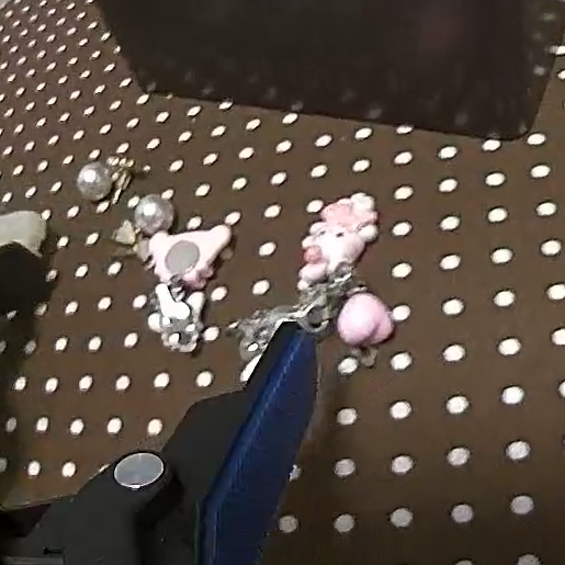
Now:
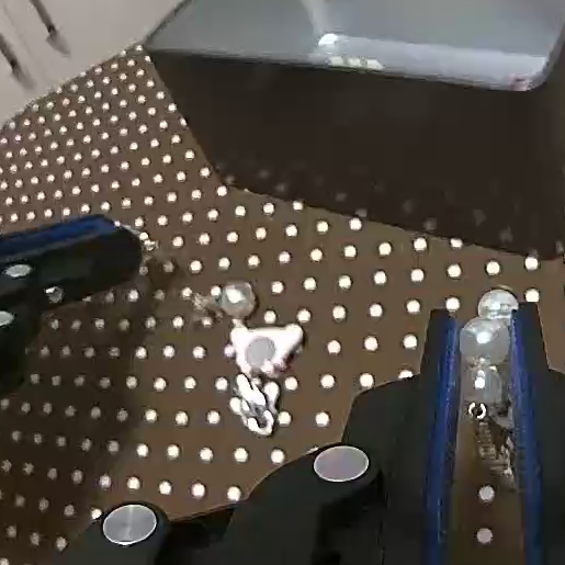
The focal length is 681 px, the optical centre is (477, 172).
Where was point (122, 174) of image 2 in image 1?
[38, 95]
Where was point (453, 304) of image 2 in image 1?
[404, 193]
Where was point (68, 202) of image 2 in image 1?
out of view
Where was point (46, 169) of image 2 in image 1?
out of view
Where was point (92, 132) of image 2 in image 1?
[9, 58]
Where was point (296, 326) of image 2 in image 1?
[224, 228]
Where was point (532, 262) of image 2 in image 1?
[492, 144]
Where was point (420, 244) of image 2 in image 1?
[363, 133]
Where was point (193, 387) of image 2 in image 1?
[108, 307]
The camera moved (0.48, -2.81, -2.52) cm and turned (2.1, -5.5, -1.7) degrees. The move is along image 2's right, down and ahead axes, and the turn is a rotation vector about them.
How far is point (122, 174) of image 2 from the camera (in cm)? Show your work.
Match in image 1: (38, 95)
Lens distortion: too large to triangulate
Estimated depth ≈ 27.1 cm
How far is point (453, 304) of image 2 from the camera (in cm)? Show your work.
Match in image 1: (404, 193)
Lens distortion: small
Without the rotation = (404, 193) rotated by (-2.1, 5.5, 1.7) degrees = (469, 217)
Disparity in y = 217 - 304 = -87 px
Pixels from centre = 217 - 172 = 45 px
Depth = (focal length * move down - pixels from centre * move ahead) / disparity = (681 * (-2.81) - 45 * (-2.52)) / (-87) = (-1913.61 - (-113.4)) / (-87) = -1800.21 / (-87) = 20.7 cm
